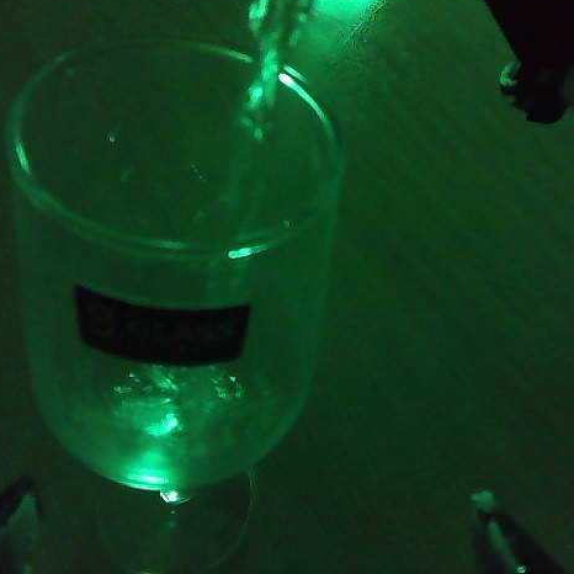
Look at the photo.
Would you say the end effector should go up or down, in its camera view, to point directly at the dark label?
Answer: up
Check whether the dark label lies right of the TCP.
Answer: no
